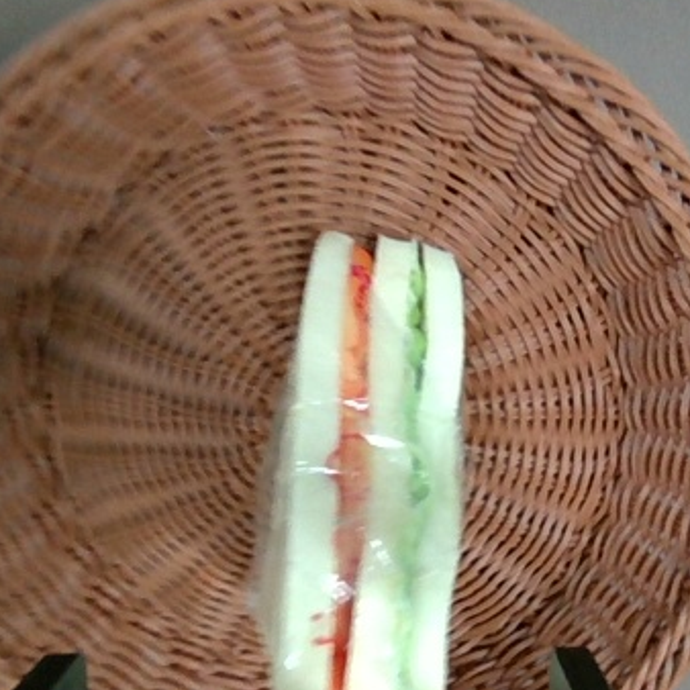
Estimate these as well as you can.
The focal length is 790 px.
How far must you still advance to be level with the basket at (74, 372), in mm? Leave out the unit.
138

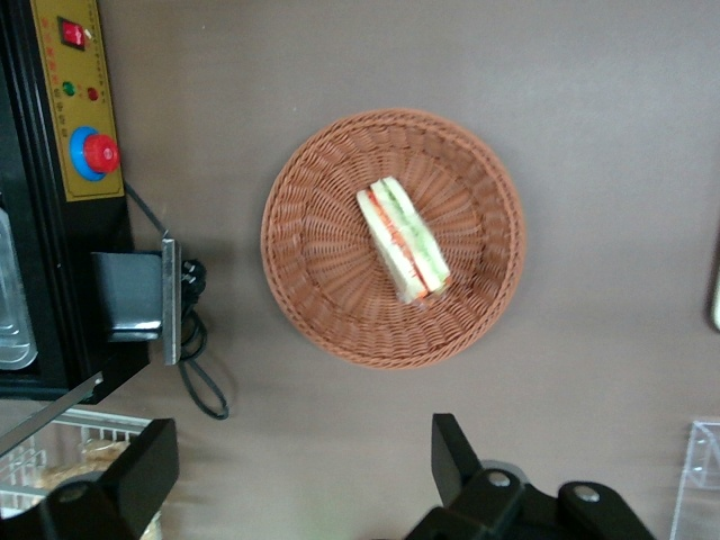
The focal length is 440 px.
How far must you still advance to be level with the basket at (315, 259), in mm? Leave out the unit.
383

